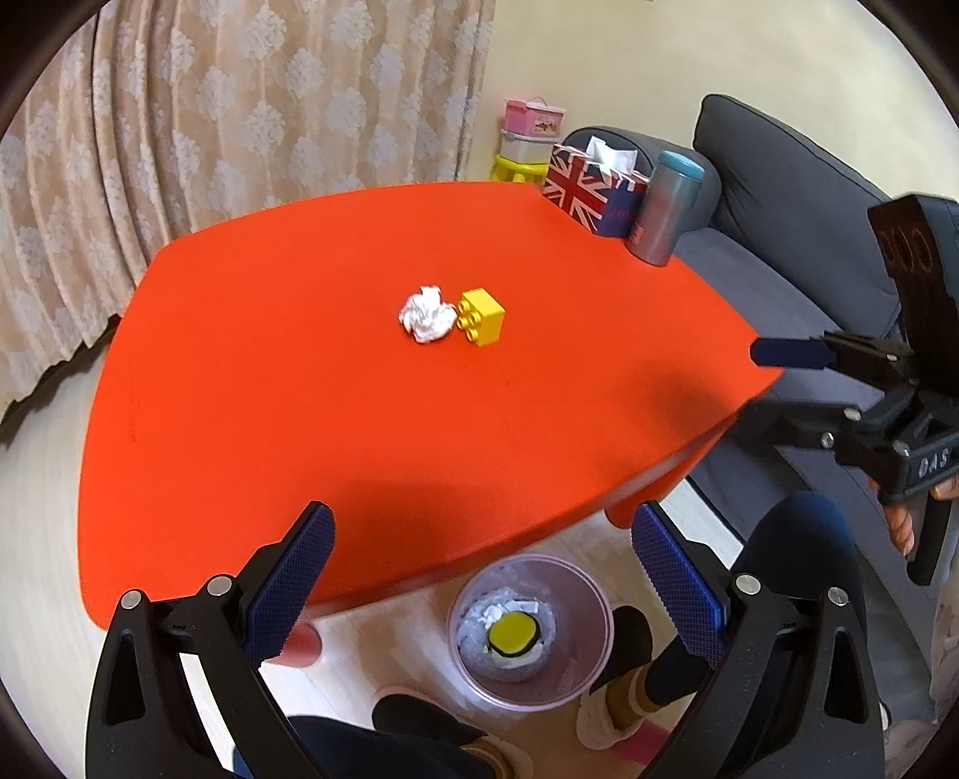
**Question:** To get to the crumpled white paper ball in this view, which way must the Union Jack tissue box at pixel (590, 188) slide, left or right? Answer in JSON.
**Answer:** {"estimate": "left"}

**Question:** Is the yellow toy brick at pixel (481, 315) narrow enough for the jaws at an opening of 2 cm? Answer in JSON.
**Answer:** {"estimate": false}

**Question:** Which way does the Union Jack tissue box at pixel (590, 188) need to move relative to the camera to reach the yellow toy brick at pixel (481, 315), farther or closer? Answer in JSON.
**Answer:** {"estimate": "closer"}

**Question:** Does the crumpled white paper ball have to move farther from or closer to the camera to get to the Union Jack tissue box at pixel (590, 188)? Answer in JSON.
**Answer:** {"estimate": "farther"}

